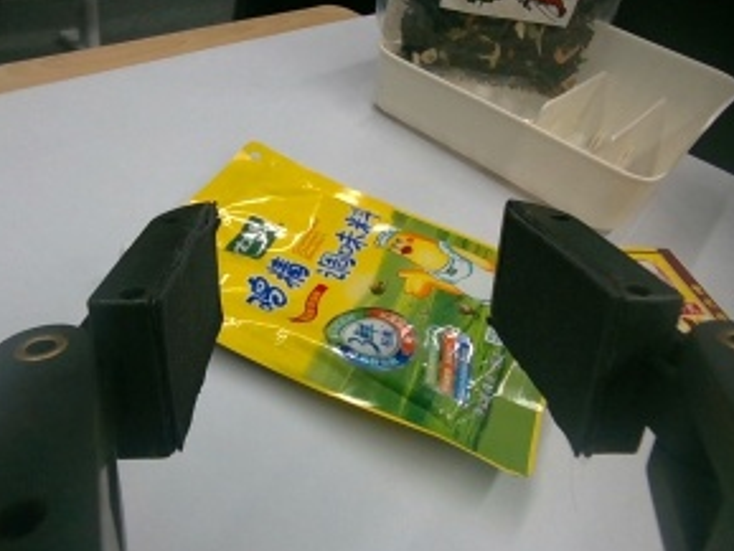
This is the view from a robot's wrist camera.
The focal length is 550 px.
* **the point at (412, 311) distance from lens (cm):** 26
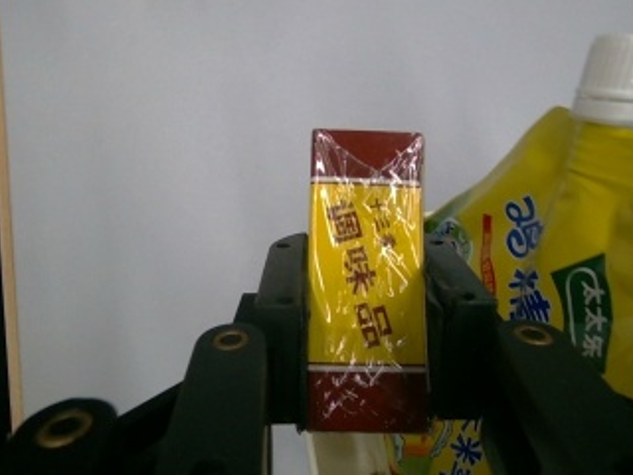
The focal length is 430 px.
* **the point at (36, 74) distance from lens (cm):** 29
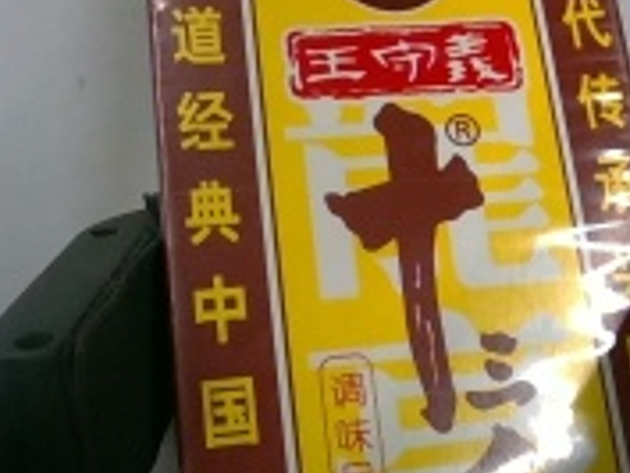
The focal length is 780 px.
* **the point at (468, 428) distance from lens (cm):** 8
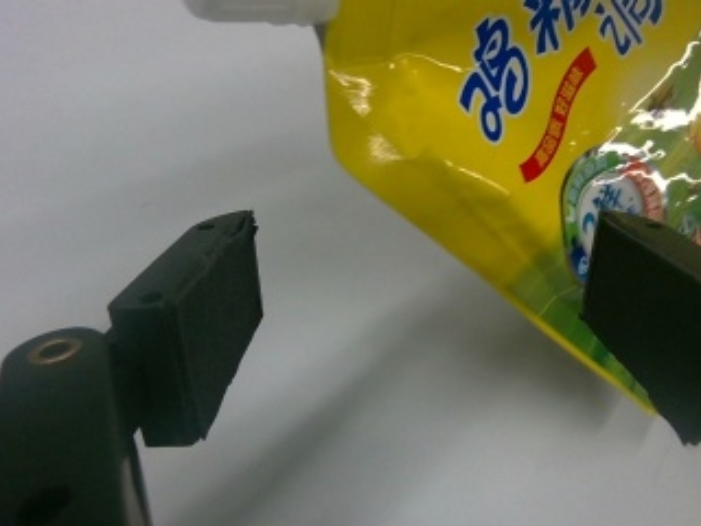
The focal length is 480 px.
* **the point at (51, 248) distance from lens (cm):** 16
